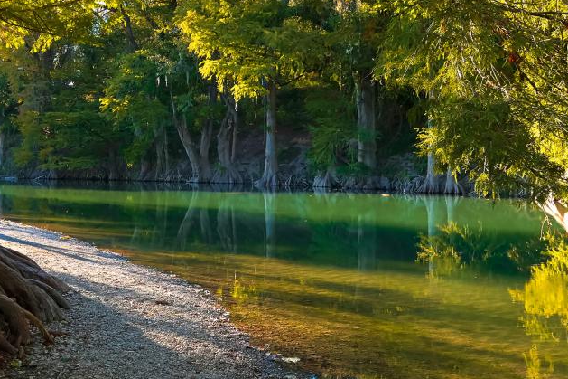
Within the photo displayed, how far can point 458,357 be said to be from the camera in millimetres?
7818

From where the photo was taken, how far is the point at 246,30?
35.4 metres

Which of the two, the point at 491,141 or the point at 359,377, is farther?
the point at 359,377

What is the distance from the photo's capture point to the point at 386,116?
4243 cm

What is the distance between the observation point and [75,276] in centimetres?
1066

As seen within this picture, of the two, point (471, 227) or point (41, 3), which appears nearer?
point (41, 3)

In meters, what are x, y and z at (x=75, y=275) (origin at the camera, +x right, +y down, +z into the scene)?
(-3.13, 1.28, 10.74)

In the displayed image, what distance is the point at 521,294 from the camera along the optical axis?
11.5 m

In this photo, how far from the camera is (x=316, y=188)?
4086 centimetres

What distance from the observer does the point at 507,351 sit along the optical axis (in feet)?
26.7

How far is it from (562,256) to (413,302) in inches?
252

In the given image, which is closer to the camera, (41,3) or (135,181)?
(41,3)

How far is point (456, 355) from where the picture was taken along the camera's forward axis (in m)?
7.92

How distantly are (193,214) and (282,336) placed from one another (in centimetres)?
1674

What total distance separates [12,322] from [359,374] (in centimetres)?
327

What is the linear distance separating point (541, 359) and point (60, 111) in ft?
142

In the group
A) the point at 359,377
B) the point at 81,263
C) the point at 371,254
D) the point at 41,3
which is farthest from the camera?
the point at 371,254

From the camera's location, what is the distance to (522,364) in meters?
7.68

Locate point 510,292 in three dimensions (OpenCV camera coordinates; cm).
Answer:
(352, 158, 1160)

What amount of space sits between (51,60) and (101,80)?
4.28m

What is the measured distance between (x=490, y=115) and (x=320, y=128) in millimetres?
35190

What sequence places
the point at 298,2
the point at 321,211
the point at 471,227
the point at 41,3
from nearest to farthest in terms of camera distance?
the point at 41,3
the point at 471,227
the point at 321,211
the point at 298,2

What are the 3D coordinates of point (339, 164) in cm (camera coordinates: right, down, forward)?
(318, -149, 4158)
